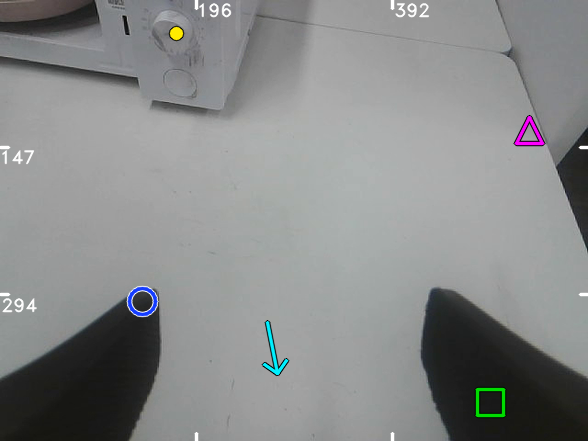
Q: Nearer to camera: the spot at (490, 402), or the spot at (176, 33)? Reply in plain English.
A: Looks like the spot at (490, 402).
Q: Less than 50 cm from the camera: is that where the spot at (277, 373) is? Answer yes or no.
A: Yes.
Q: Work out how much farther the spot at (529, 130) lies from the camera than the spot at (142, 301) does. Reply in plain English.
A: My estimate is 47.4 cm.
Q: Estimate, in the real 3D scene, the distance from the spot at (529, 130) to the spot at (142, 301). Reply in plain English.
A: The distance is about 58.9 cm.
